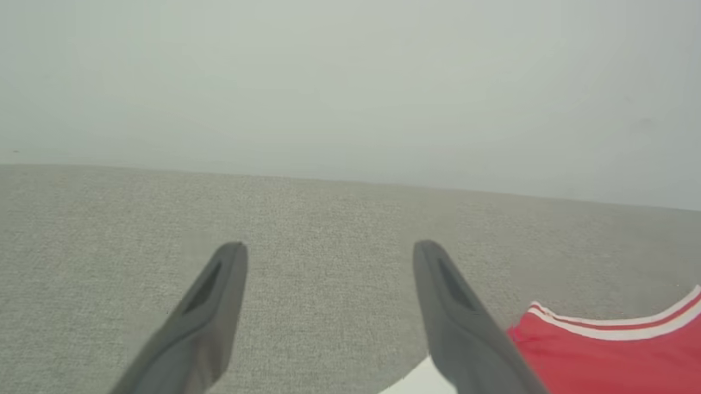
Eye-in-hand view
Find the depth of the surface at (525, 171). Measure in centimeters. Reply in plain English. That's 66.8 cm.
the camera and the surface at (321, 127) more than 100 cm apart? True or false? false
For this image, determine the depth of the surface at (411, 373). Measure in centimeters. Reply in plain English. Approximately 23.6 cm.
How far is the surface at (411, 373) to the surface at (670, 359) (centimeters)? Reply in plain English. I'd say 17.2 cm.
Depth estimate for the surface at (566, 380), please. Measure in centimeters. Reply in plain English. It's about 24.2 cm away.
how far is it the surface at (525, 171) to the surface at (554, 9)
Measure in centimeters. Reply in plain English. Close to 22.9 cm.
